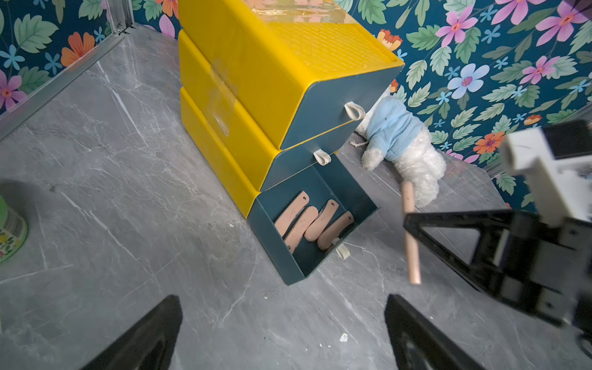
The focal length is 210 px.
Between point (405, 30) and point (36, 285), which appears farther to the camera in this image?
point (405, 30)

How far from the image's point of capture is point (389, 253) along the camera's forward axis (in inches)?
15.83

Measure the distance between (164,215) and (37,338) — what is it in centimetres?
14.8

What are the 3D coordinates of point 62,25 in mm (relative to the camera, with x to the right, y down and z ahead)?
(-419, -269, 359)

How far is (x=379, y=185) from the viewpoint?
499mm

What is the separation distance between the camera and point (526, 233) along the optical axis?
162mm

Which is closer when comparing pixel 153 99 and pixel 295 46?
pixel 295 46

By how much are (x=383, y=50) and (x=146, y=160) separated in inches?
13.83

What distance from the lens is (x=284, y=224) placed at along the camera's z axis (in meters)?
0.335

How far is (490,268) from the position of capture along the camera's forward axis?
167mm

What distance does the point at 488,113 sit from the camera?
2.166ft

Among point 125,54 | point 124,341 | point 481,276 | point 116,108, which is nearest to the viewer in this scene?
point 124,341

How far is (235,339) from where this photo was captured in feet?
0.789

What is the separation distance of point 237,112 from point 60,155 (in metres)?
0.257

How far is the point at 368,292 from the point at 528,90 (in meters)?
0.708

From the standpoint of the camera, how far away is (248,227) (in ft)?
1.048

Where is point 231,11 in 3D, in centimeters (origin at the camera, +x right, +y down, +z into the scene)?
(-5.5, -13.7, 17.7)
